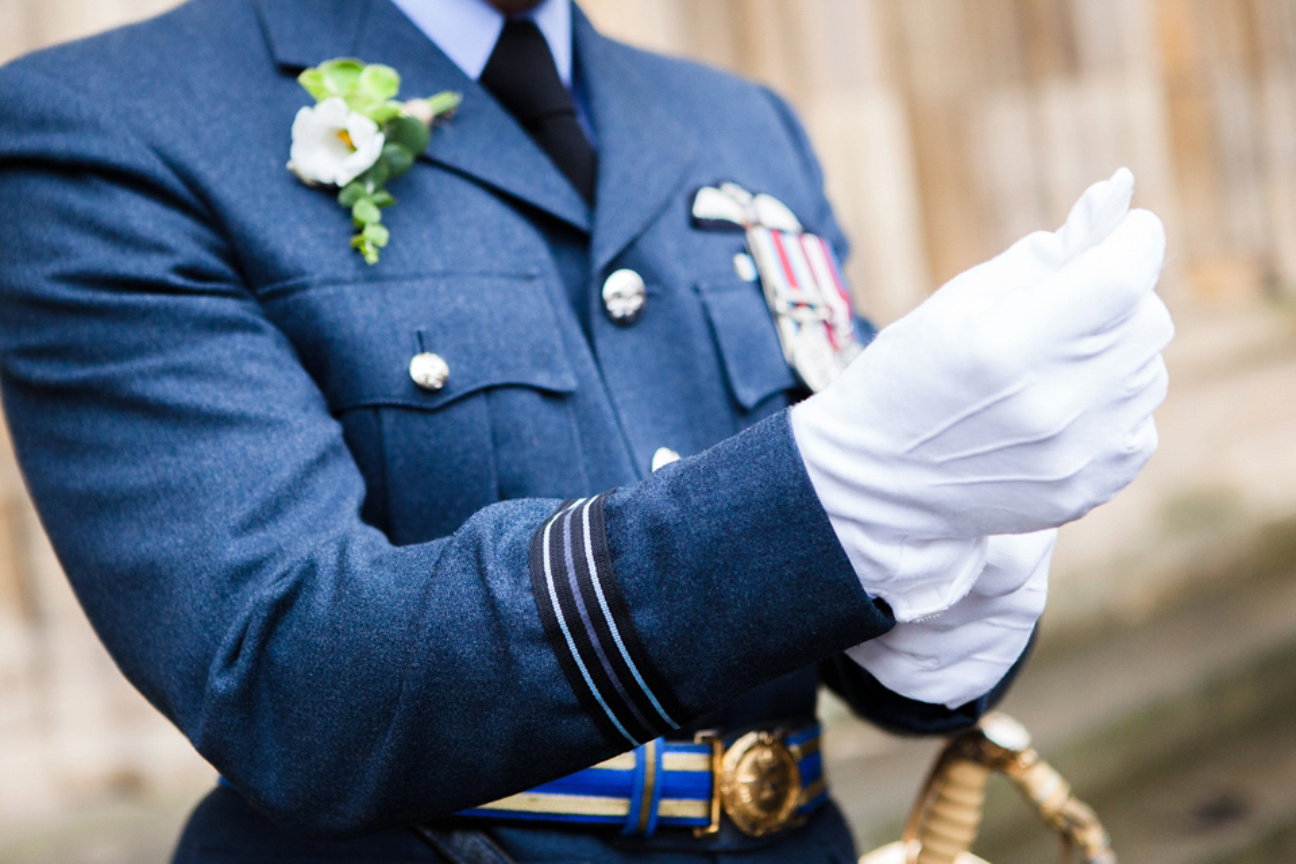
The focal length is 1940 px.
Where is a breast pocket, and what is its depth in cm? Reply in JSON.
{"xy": [452, 413], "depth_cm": 93.1}
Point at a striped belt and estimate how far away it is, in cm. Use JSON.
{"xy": [686, 787], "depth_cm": 95.9}
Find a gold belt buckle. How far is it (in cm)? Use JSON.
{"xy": [753, 783], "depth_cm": 97.8}
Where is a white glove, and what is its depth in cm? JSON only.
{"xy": [994, 404], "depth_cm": 74.2}
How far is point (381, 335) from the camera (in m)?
0.924
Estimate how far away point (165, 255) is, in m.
0.886
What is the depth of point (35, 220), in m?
0.901
